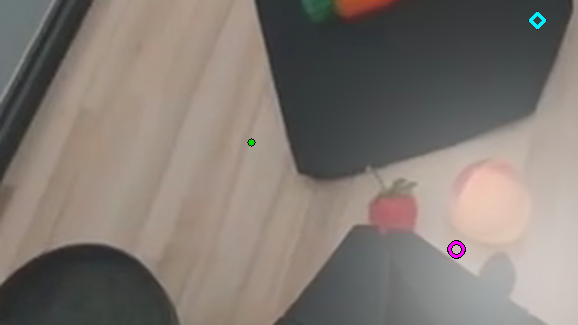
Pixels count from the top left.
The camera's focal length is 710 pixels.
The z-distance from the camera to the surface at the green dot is 52.6 cm.
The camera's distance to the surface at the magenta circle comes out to 45.5 cm.
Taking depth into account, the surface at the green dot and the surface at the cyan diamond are 22.8 cm apart.
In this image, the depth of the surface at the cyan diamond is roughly 50.4 cm.
